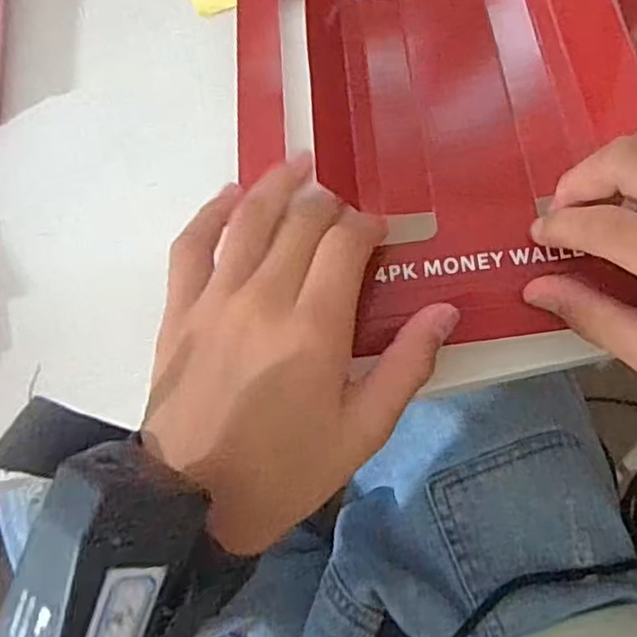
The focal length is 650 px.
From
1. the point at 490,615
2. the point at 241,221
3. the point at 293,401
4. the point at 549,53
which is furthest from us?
the point at 490,615

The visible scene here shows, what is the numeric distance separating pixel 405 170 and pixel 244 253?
0.254 ft

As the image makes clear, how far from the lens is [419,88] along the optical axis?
0.27 meters

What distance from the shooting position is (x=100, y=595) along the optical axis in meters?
0.17

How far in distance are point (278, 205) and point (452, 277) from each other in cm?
7.1

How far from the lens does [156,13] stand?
328mm

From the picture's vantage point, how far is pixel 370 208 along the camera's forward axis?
249mm

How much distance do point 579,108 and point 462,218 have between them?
0.232 feet

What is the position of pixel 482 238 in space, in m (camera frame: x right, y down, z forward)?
(0.065, -0.033, 0.246)

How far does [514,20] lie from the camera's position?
27.6cm

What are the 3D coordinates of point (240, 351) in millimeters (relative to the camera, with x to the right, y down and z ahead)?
(-22, 8, 212)

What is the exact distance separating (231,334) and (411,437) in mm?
202

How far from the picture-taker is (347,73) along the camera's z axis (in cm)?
27.5

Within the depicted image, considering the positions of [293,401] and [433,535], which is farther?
[433,535]

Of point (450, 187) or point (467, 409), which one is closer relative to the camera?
point (450, 187)

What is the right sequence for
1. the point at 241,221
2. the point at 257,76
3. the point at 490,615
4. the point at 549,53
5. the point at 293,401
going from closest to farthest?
1. the point at 293,401
2. the point at 241,221
3. the point at 549,53
4. the point at 257,76
5. the point at 490,615

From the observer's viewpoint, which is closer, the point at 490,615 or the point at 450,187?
the point at 450,187

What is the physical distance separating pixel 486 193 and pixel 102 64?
20.4 cm

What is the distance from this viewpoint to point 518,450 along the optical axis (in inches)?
14.50

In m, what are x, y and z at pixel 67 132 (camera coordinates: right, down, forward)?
(-0.115, -0.091, 0.320)

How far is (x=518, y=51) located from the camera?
0.27 m

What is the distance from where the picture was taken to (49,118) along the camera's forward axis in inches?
12.67

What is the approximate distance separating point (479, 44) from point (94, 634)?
10.01 inches
